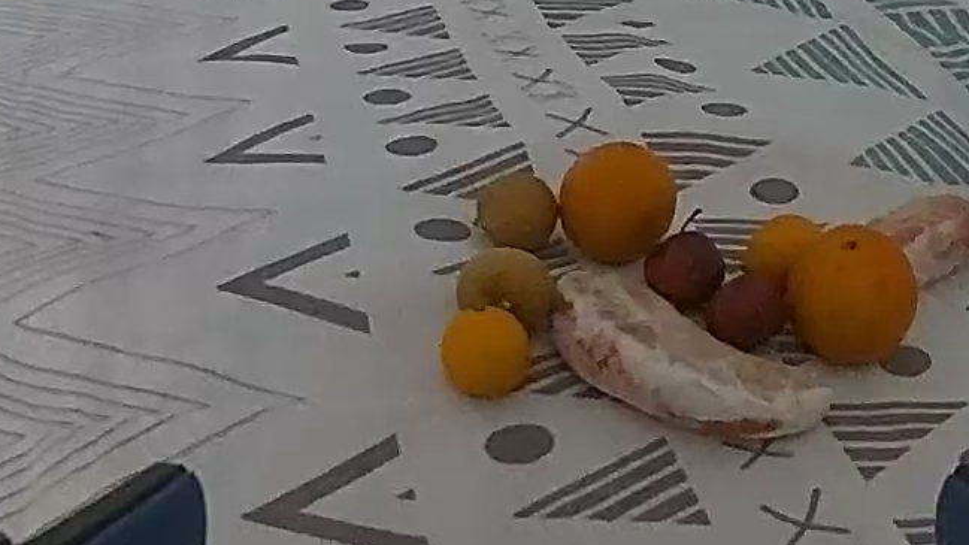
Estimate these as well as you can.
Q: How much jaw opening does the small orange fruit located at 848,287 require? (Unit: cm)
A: approximately 3.9cm
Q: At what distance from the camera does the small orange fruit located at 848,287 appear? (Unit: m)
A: approximately 0.319m
